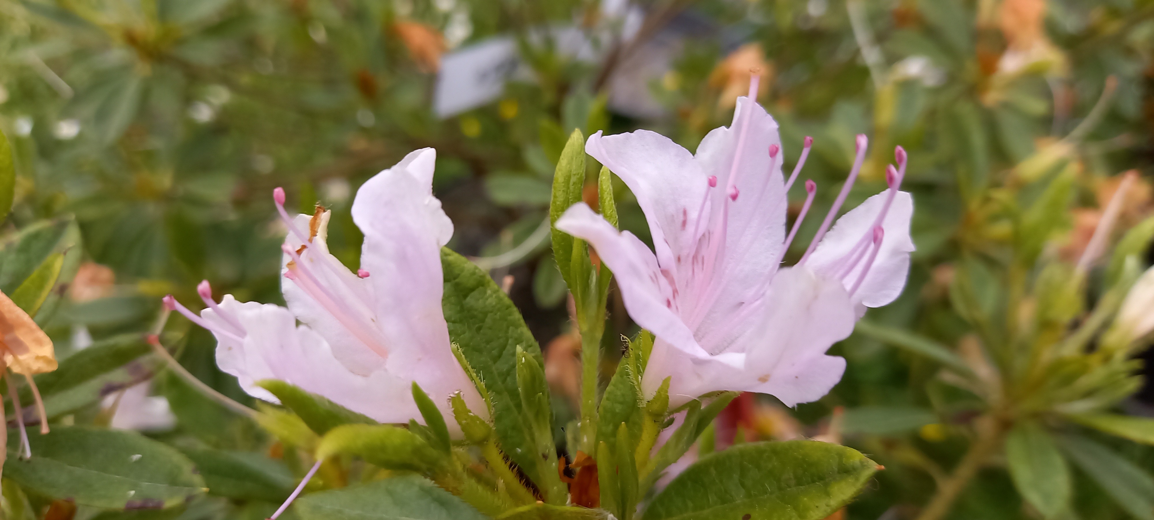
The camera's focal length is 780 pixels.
How far from the camera would you say the pink stamen at 840,197 is? Answer in a sentence. -> Seen from the camera, the pink stamen at 840,197 lies at a depth of 11.4 cm.
Could you estimate how far the blurred white tag at 475,75 is from the camera? Answer in a sentence. -> The camera's distance to the blurred white tag at 475,75 comes out to 31.1 cm.
The green stem at 590,384 is how far from the camera? Answer in a sentence. -> The depth of the green stem at 590,384 is 11.5 cm.
how far away is the pale pink azalea flower at 740,260 from the camera in this shot
Answer in a sentence. -> From the viewpoint of this photo, the pale pink azalea flower at 740,260 is 11.3 cm away.
Judge whether the flower petal at 410,273 lies more than 13 cm away from the camera. (Y/N) -> N
What depth does the camera see the spot at 614,407 at? Answer in a sentence. -> The distance between the lens and the spot at 614,407 is 11.0 cm.
